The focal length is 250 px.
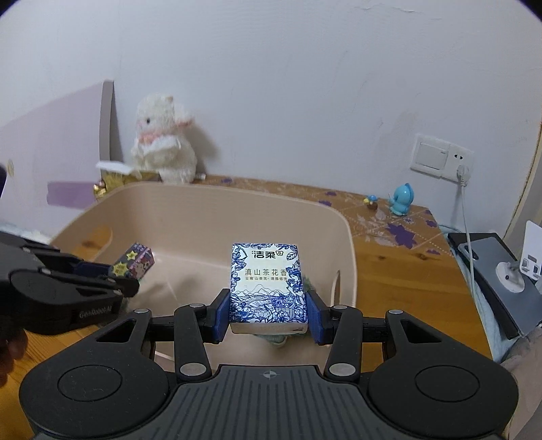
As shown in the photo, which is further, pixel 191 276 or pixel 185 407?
pixel 191 276

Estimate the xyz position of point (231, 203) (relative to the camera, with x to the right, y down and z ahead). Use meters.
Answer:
(-0.049, -0.042, 0.300)

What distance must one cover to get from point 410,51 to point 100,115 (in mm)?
778

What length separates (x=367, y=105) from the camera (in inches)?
18.26

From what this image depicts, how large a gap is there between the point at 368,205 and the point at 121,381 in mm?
554

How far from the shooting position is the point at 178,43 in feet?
1.440

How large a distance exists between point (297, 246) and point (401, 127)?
401mm

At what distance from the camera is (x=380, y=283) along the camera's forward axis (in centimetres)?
34.3

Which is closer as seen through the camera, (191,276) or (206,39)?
(191,276)

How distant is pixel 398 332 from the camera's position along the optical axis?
7.3cm

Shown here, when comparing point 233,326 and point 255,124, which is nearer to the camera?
point 233,326

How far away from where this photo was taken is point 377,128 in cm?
48.7

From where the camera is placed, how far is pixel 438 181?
516mm

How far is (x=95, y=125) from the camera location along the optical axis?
522 mm

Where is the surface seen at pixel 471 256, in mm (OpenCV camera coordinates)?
(426, 39, 414)

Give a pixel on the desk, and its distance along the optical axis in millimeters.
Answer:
(400,267), 373 millimeters

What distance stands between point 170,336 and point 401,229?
1.599ft

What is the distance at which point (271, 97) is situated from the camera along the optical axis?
497 millimetres
